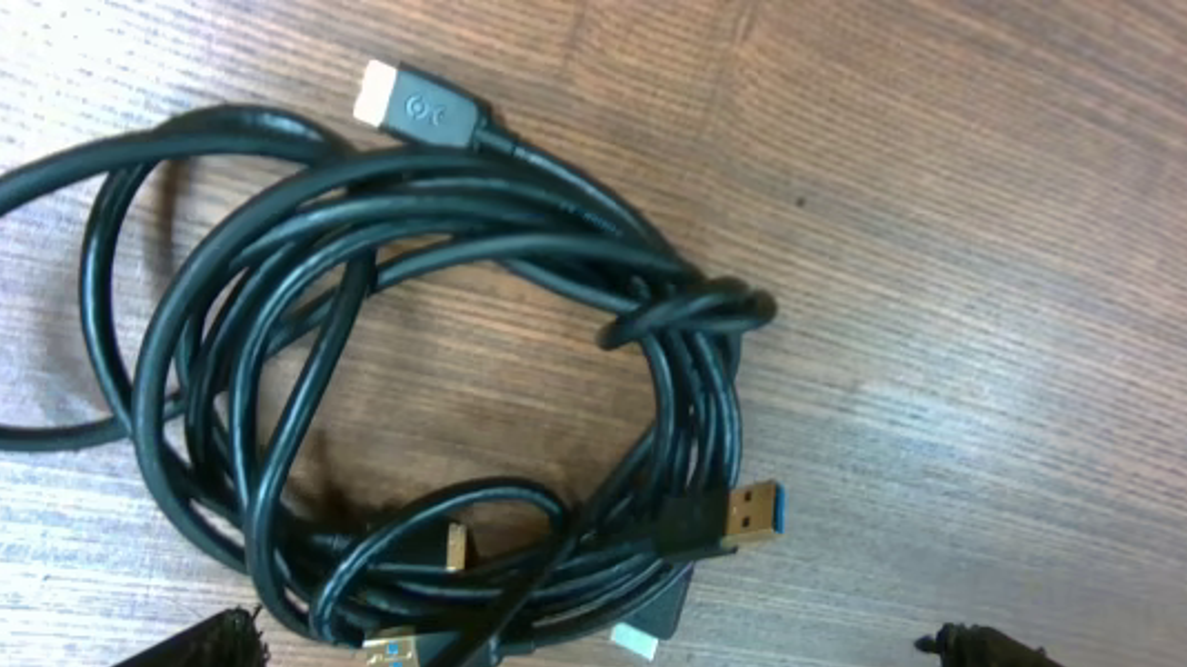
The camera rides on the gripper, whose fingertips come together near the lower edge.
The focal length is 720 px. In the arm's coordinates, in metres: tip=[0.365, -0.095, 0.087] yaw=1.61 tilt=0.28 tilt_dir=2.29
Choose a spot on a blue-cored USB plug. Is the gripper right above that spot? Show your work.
Blue-cored USB plug: pixel (750, 516)
Going straight down, the gripper lands at: (530, 425)
Error right in the image ≈ 0.044 m
Error up in the image ≈ -0.010 m
Image right, in the arm's axes = (cos(yaw), sin(yaw)) = (cos(1.61), sin(1.61)) = (-0.039, 0.999)
Image up, in the arm's axes = (-sin(yaw), cos(yaw)) = (-0.999, -0.039)
Move = error right * image right + error up * image up = 0.044 * (-0.039, 0.999) + (-0.010) * (-0.999, -0.039) = (0.008, 0.044) m
Target = tip + move = (0.365, -0.095) + (0.008, 0.044) = (0.373, -0.051) m
Length of the move = sqrt(0.008^2 + 0.044^2) = 0.045 m
Lined up (within 0.02 m)? 0.045 >= 0.02, so no
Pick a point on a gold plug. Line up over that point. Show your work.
Gold plug: pixel (399, 652)
Going straight down, the gripper lands at: (530, 425)
Error right in the image ≈ -0.036 m
Error up in the image ≈ -0.050 m
Image right, in the arm's axes = (cos(yaw), sin(yaw)) = (cos(1.61), sin(1.61)) = (-0.039, 0.999)
Image up, in the arm's axes = (-sin(yaw), cos(yaw)) = (-0.999, -0.039)
Move = error right * image right + error up * image up = -0.036 * (-0.039, 0.999) + (-0.050) * (-0.999, -0.039) = (0.051, -0.034) m
Target = tip + move = (0.365, -0.095) + (0.051, -0.034) = (0.416, -0.129) m
Length of the move = sqrt(0.051^2 + (-0.034)^2) = 0.061 m
Lined up to begin with (within 0.02 m)? 0.061 >= 0.02, so no
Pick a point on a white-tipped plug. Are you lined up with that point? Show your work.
White-tipped plug: pixel (405, 98)
Going straight down, the gripper lands at: (530, 425)
Error right in the image ≈ -0.026 m
Error up in the image ≈ 0.079 m
Image right, in the arm's axes = (cos(yaw), sin(yaw)) = (cos(1.61), sin(1.61)) = (-0.039, 0.999)
Image up, in the arm's axes = (-sin(yaw), cos(yaw)) = (-0.999, -0.039)
Move = error right * image right + error up * image up = -0.026 * (-0.039, 0.999) + 0.079 * (-0.999, -0.039) = (-0.078, -0.029) m
Target = tip + move = (0.365, -0.095) + (-0.078, -0.029) = (0.287, -0.124) m
Length of the move = sqrt((-0.078)^2 + (-0.029)^2) = 0.083 m
Lined up (within 0.02 m)? 0.083 >= 0.02, so no
